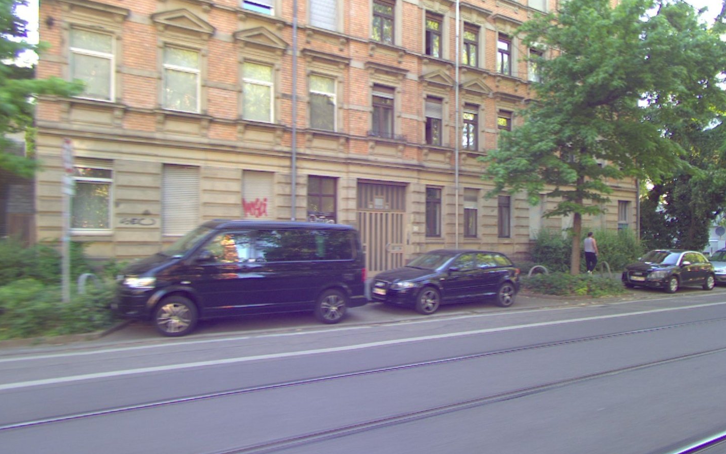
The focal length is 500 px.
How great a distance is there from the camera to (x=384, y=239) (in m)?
21.0

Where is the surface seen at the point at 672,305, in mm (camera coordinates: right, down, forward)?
(7191, 1749, 11460)

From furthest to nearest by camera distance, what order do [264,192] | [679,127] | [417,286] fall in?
1. [679,127]
2. [264,192]
3. [417,286]

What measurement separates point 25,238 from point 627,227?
25.2 meters

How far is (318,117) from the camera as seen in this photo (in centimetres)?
1783

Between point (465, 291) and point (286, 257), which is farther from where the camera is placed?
point (465, 291)

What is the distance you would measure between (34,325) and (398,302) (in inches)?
293

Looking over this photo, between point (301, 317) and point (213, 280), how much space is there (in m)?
2.08

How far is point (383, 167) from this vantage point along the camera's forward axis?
18.8 m

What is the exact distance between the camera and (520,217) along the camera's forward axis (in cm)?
2270

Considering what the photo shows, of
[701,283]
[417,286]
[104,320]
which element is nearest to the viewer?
[104,320]

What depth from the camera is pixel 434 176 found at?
66.4 ft

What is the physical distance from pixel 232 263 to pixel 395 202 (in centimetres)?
1168

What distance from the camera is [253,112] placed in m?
16.7

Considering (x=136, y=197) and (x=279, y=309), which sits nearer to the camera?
(x=279, y=309)

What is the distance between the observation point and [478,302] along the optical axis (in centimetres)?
1272

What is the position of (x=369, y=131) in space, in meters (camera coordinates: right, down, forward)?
(0.24, -3.32, 18.23)

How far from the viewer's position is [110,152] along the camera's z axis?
1435cm

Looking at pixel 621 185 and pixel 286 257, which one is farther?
pixel 621 185

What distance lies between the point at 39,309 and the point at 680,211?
32.3 meters

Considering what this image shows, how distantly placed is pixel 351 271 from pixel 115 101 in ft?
28.5

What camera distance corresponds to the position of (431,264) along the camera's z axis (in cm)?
1203

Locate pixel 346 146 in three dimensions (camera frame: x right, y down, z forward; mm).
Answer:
(-585, -2777, 18130)
